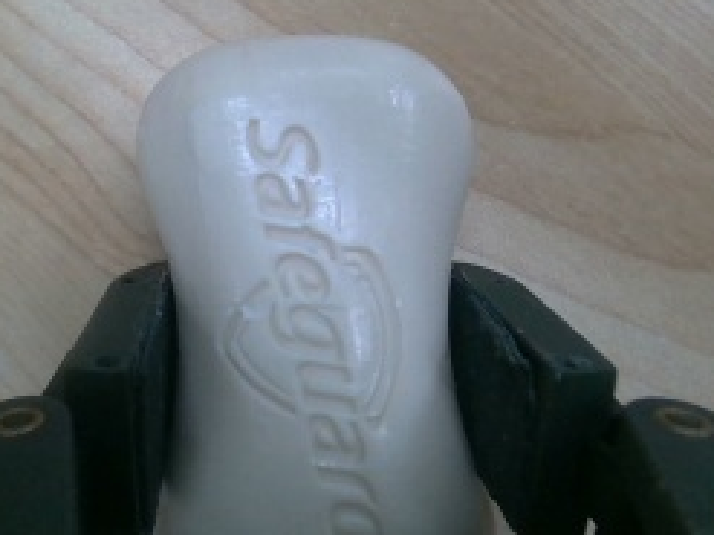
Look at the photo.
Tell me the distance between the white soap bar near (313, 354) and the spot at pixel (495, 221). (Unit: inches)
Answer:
Just about 2.1 in.
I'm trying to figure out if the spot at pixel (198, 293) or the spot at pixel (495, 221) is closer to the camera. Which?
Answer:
The spot at pixel (198, 293), by the look of it.
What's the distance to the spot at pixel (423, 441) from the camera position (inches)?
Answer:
The camera is 3.2 in from the spot at pixel (423, 441).
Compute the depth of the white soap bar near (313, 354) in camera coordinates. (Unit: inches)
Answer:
3.0 in.
